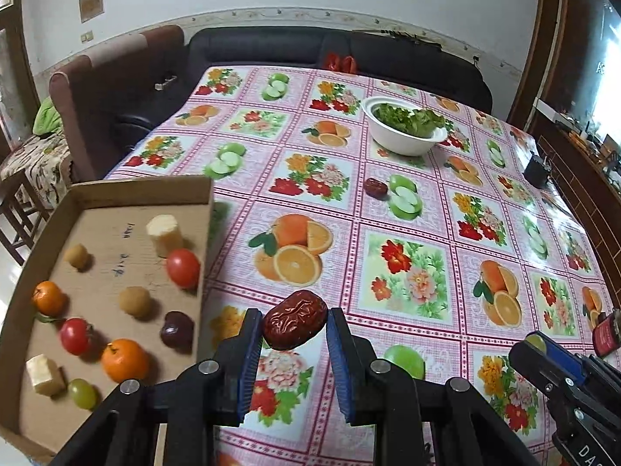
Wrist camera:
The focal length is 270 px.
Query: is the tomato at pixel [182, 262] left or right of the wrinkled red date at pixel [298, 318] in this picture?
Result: Left
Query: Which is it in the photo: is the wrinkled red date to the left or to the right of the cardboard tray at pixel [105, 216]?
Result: Right
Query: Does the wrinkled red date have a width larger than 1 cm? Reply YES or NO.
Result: YES
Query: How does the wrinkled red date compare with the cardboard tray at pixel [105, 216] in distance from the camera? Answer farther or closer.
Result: Closer
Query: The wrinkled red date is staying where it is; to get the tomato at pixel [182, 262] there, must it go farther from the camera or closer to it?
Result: Closer
